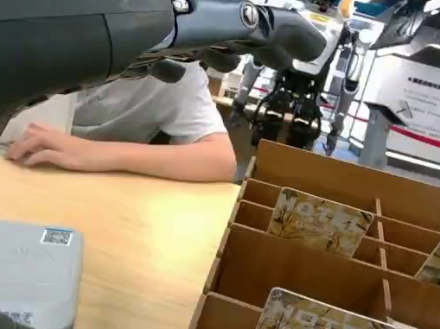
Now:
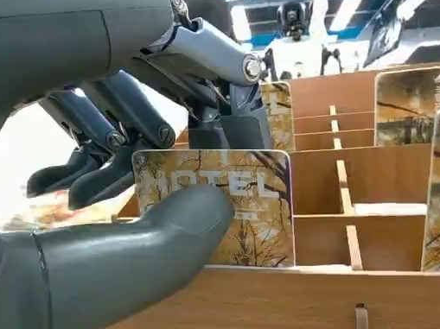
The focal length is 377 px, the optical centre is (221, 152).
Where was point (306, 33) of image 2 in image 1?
[334, 7]
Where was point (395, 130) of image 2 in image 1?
[436, 273]
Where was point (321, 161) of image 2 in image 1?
[367, 274]
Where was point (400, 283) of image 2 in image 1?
out of view
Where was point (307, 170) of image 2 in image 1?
[353, 279]
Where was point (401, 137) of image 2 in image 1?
[437, 279]
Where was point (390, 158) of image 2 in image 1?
[423, 291]
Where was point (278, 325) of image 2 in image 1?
out of view
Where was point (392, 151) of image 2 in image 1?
[426, 287]
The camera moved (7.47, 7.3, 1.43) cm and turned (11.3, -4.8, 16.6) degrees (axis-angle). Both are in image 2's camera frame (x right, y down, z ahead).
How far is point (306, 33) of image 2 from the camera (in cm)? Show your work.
Match in image 1: (334, 7)
Lens distortion: small
Corrected for the turn = (334, 7) rotated by (-11.3, 4.8, -16.6) degrees = (326, 55)
Shift in y = 55 - 33 = 22 px
Pixels from centre = 55 - 152 = -97 px
Depth = (focal length × move down - pixels from centre × move ahead) / shift = (377 × 7.3 - (-97) × 1.43) / 22 = (2752.1 - (-138.71)) / 22 = 2890.81 / 22 = 131.4 cm
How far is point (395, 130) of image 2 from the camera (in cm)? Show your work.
Match in image 1: (436, 273)
Lens distortion: small
Corrected for the turn = (436, 273) rotated by (-11.3, 4.8, -16.6) degrees = (539, 287)
Shift in y = 287 - 130 = 157 px
Pixels from centre = 287 - 152 = 135 px
Depth = (focal length × move down - pixels from centre × move ahead) / shift = (377 × 7.3 - 135 × 1.43) / 157 = (2752.1 - 193.05) / 157 = 2559.05 / 157 = 16.3 cm
